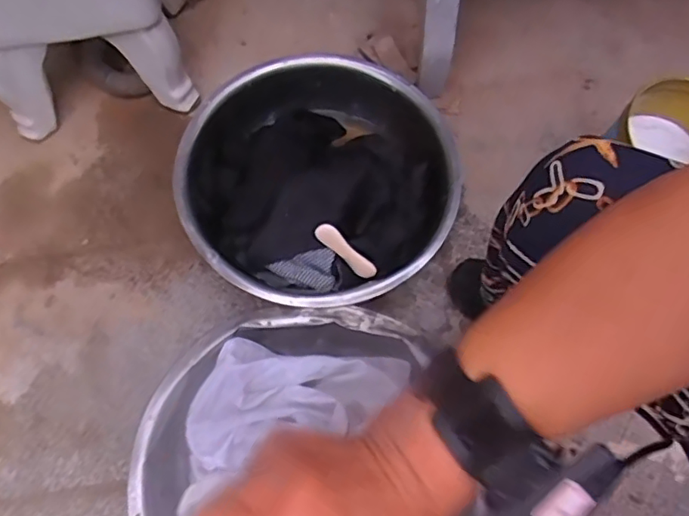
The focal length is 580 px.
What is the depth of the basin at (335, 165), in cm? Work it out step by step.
Opposite edges: (171, 179), (462, 181)
Actual span ≈ 37.5 cm
Span in the image = sqrt((462 - 171)^2 + (181 - 179)^2) = 291 px
Depth = focal length * actual span / span in the image = 580 * 37.5 / 291 = 74.7 cm
